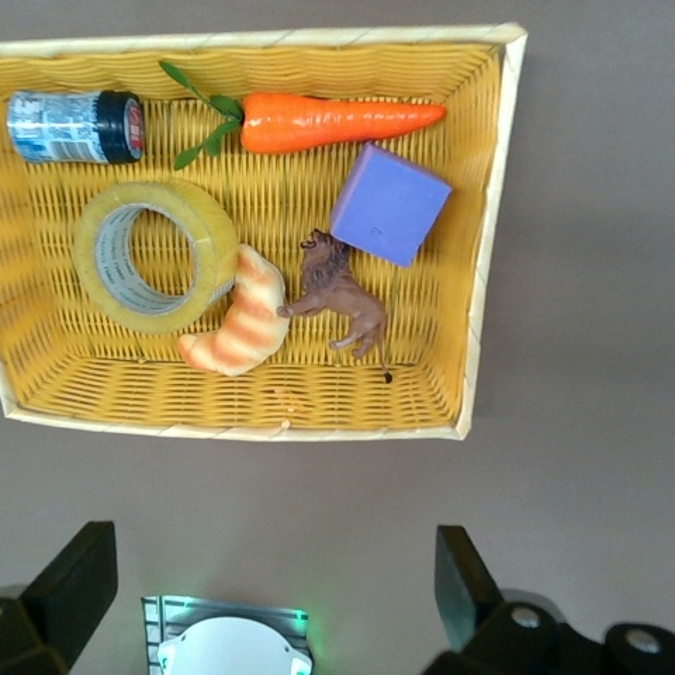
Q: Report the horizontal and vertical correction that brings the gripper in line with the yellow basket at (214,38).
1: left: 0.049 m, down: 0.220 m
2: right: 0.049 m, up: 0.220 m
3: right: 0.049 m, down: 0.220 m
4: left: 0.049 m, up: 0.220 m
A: 4: left: 0.049 m, up: 0.220 m
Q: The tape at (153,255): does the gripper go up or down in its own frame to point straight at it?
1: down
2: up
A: 2: up
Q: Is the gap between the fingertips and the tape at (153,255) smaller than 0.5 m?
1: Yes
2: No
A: 1: Yes
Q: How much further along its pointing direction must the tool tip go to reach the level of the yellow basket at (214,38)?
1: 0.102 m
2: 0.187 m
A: 2: 0.187 m
